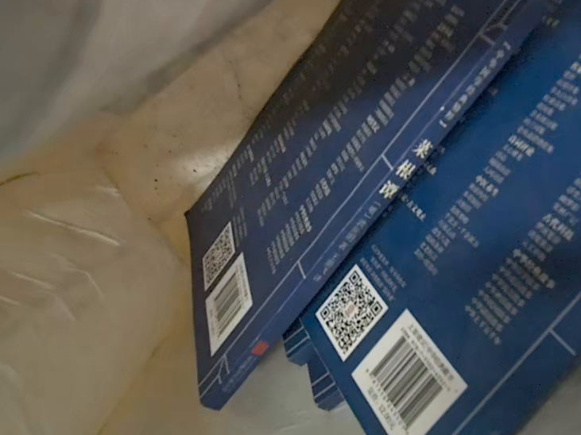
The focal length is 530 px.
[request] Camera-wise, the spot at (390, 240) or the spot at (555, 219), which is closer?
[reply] the spot at (555, 219)
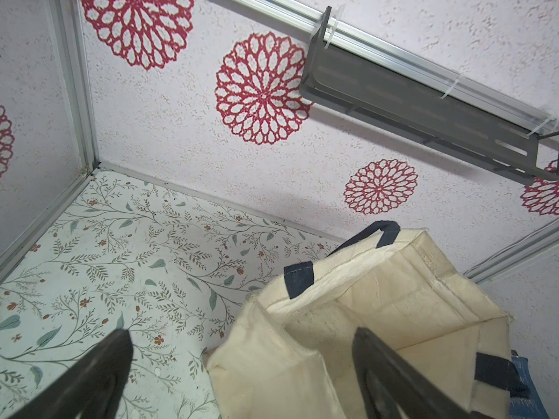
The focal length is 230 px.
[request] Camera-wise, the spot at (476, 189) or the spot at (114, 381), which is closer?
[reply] the spot at (114, 381)
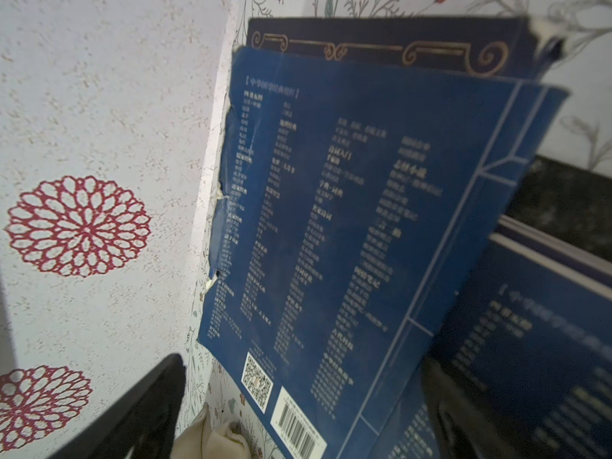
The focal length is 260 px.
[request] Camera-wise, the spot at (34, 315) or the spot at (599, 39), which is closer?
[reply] the spot at (599, 39)
